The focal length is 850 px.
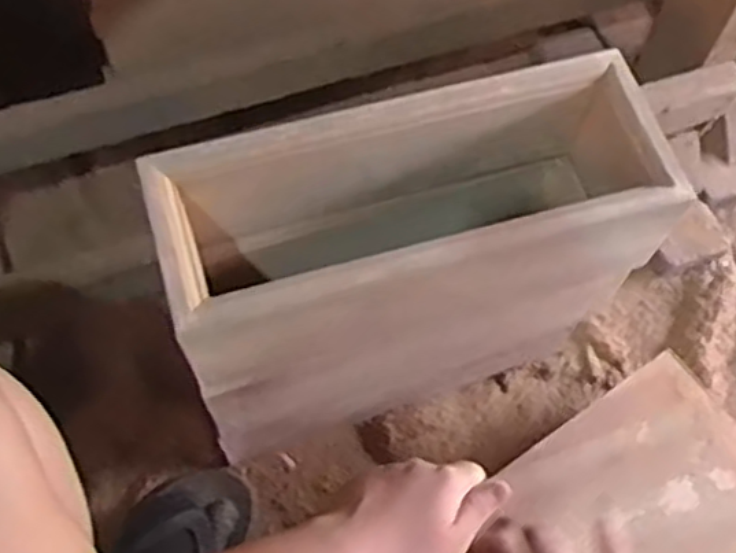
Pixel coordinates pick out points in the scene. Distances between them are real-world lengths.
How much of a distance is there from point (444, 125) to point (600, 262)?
0.174 meters

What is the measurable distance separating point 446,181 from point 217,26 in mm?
417

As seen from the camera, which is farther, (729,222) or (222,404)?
(729,222)

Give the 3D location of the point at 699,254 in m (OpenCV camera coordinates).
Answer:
(0.403, -0.027, 1.020)

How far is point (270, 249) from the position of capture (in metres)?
0.769

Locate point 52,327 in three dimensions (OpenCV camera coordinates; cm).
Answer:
(-28.4, 4.6, 77.5)

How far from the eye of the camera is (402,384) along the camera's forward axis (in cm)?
85.4

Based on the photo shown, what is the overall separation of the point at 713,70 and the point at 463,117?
36.3 centimetres

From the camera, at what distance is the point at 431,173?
0.760 m

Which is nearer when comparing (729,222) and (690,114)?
(690,114)

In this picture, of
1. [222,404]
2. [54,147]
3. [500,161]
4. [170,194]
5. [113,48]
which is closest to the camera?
[170,194]

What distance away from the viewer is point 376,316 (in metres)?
0.645

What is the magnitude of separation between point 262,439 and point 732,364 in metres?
0.550

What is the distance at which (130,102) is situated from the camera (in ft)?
2.823

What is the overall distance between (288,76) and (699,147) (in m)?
0.510

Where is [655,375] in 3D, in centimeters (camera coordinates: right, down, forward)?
(27.8, 9.5, 81.4)

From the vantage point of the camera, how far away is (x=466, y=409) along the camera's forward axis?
0.940m

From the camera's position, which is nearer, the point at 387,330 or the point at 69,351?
the point at 387,330

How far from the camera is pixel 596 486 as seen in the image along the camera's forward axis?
60.7 cm

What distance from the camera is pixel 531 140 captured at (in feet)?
2.459

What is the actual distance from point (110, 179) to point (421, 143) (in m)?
0.505

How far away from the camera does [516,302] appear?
2.365 feet

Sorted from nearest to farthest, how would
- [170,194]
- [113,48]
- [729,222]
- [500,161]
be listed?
[170,194] < [500,161] < [113,48] < [729,222]
